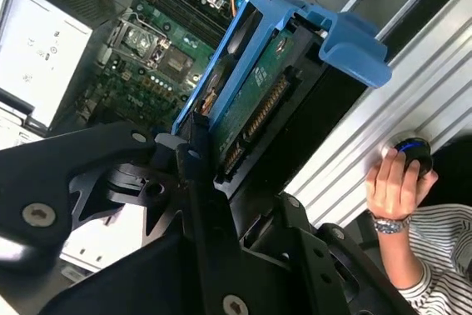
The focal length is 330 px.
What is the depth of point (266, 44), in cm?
13.1
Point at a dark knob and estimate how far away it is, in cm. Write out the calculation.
Location: (414, 155)
Edge pixels: (408, 138), (426, 173)
Size in the image = √((426 − 408)² + (173 − 138)²) = 39 px
True size ≈ 6.3 cm
Distance = focal length × true size ÷ size in the image = 330 × 6.3 ÷ 39 = 53.3 cm
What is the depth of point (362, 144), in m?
0.566
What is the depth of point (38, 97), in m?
0.366
